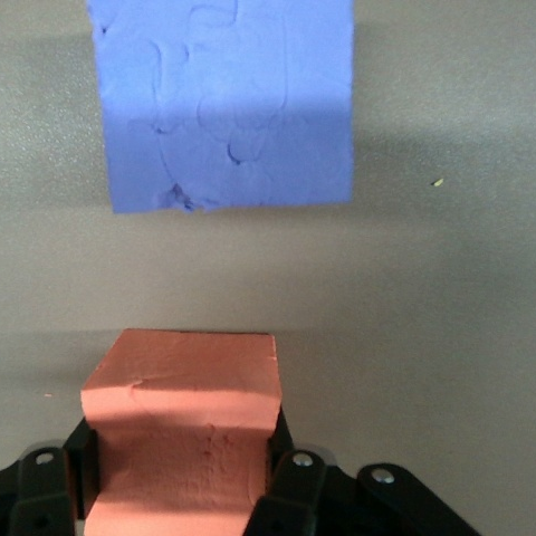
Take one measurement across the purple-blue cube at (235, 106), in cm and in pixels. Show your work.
Actual size ≈ 6.0 cm
Opposite edges: (101, 106), (352, 106)
Size in the image = 352 − 101 = 251 px
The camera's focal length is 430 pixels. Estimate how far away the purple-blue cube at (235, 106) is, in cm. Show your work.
Distance = focal length × actual size / size in the image = 430 × 6.0 / 251 = 10.3 cm
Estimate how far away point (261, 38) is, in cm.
10.1
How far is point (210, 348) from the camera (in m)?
0.165
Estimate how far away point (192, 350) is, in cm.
16.3
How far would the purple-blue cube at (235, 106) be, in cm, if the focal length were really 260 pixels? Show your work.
Distance = focal length × actual size / size in the image = 260 × 6.0 / 251 = 6.2 cm
